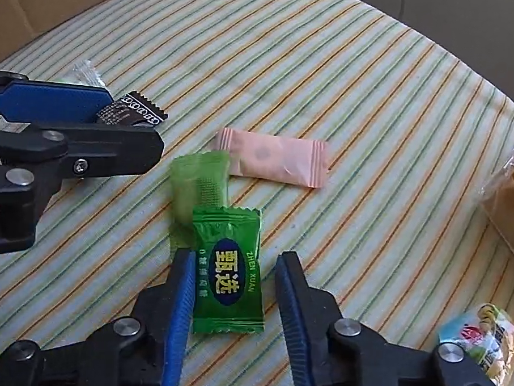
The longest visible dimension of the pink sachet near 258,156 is 4.2 cm.
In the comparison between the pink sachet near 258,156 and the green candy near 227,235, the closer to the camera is the green candy.
